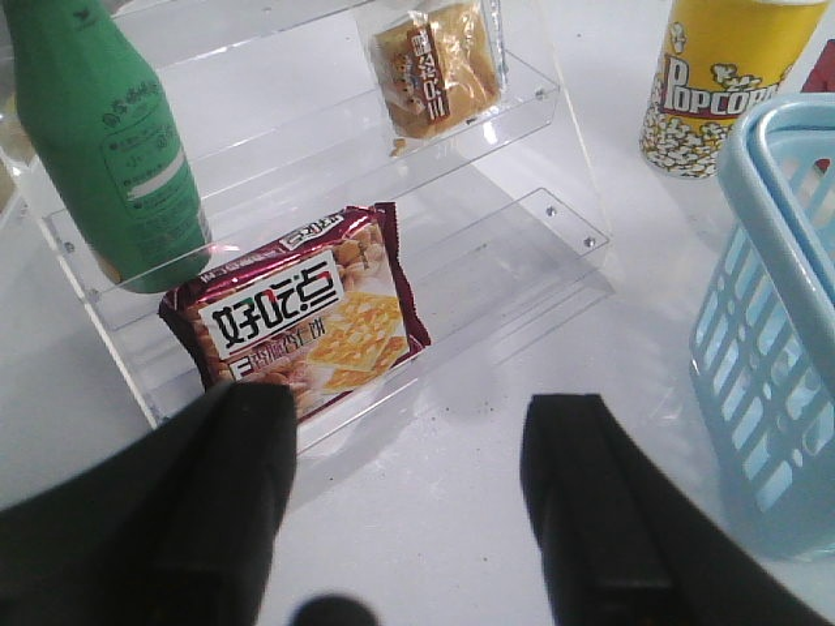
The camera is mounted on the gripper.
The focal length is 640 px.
Since the maroon snack packet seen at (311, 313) won't move, the tall green bottle must go to the right in the image to meet it.
Sliding the maroon snack packet over to the tall green bottle would move it in the image in this vertical direction: up.
